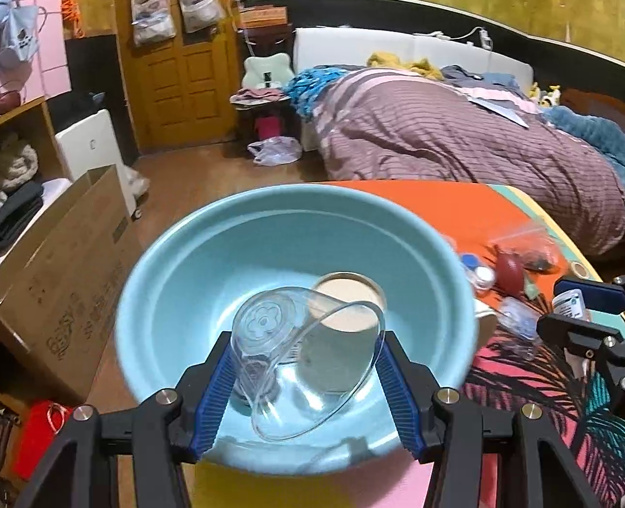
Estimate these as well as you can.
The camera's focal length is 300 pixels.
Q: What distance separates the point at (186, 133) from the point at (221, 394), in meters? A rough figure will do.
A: Approx. 2.67 meters.
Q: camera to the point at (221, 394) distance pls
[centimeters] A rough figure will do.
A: Approx. 9 centimeters.
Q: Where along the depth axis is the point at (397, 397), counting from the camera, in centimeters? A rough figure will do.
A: Approx. 9 centimeters.
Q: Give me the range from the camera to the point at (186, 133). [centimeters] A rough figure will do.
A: Approx. 228 centimeters.
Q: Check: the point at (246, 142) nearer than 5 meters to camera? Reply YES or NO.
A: YES.
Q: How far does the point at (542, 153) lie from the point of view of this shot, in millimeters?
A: Approx. 715 millimeters.
